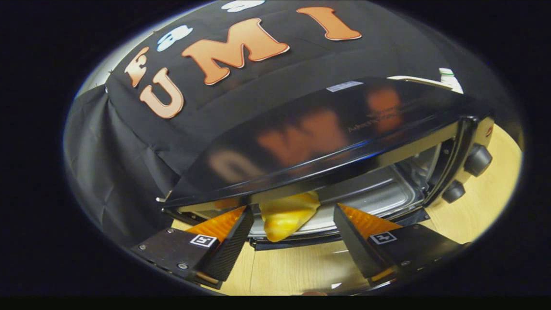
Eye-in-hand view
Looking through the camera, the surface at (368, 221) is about 9.0 centimetres away.
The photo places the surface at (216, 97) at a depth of 67.0 centimetres.
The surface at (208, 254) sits 5.9 centimetres from the camera.
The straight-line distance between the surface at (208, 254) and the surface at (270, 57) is 71.9 centimetres.
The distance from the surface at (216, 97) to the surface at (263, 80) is 28.4 centimetres.
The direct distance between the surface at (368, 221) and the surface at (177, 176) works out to 124.6 centimetres.
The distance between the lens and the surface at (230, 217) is 12.2 centimetres.
